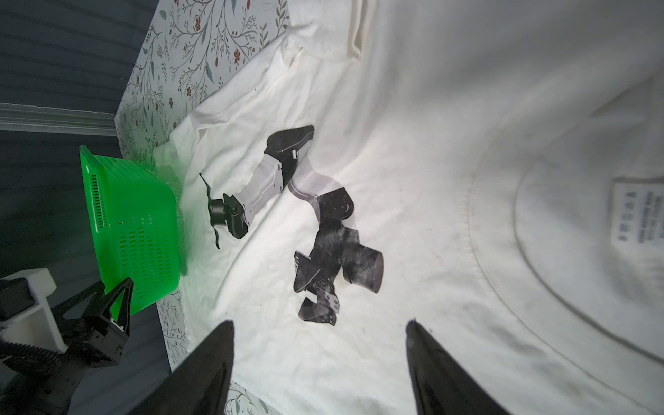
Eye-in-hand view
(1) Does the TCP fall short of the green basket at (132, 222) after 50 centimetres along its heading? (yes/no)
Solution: No.
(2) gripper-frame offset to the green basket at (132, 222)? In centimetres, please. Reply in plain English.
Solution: In the tool frame, the offset from the fingertips to the green basket at (132, 222) is 30.7 centimetres to the left, 11.5 centimetres down and 27.3 centimetres forward.
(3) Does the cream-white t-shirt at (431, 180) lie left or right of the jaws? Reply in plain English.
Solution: In this image, the cream-white t-shirt at (431, 180) sits on the gripper's right.
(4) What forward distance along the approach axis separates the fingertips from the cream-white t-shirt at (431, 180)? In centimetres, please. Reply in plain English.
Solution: The along-axis distance from the fingertips to the cream-white t-shirt at (431, 180) works out to 9.0 centimetres.
